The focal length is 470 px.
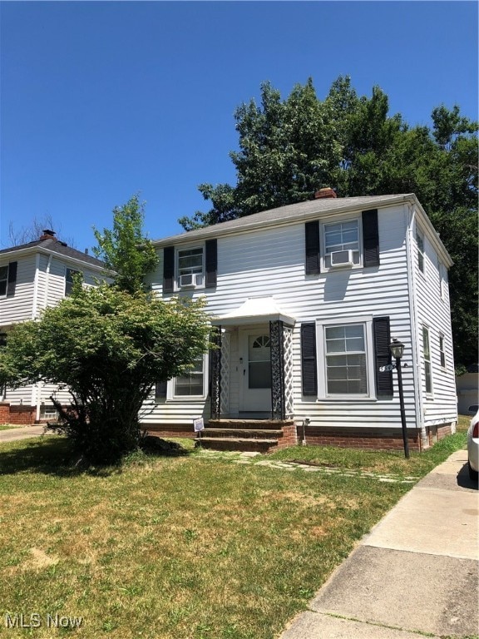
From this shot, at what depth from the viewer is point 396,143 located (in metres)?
23.0

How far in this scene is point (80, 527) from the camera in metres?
4.81

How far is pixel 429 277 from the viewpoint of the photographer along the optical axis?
12.7m

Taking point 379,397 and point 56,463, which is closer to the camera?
point 56,463

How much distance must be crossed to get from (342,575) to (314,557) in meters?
0.37

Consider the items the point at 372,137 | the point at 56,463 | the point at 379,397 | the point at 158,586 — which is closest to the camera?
the point at 158,586

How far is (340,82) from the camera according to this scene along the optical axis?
27.9m

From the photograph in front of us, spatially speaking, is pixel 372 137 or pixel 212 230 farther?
pixel 372 137

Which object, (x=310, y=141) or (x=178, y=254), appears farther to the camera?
(x=310, y=141)

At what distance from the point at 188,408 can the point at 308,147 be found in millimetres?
17366

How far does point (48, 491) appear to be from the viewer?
6.34m

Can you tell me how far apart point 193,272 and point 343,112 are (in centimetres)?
1847

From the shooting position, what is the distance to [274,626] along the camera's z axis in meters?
2.96

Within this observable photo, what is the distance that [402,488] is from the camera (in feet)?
21.3

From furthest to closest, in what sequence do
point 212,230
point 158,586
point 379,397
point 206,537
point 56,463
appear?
point 212,230
point 379,397
point 56,463
point 206,537
point 158,586

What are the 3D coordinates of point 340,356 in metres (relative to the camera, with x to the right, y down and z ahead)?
(2.37, 0.87, 11.05)

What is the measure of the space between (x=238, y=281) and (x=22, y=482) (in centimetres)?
741

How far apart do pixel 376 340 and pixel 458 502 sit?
16.9ft

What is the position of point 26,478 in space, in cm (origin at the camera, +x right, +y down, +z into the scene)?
(-325, 242, 719)

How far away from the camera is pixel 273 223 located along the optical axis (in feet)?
40.3

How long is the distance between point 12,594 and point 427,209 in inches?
853

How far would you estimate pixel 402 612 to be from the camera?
10.2 feet

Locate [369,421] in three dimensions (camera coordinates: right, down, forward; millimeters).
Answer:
(2899, 2269, 10508)
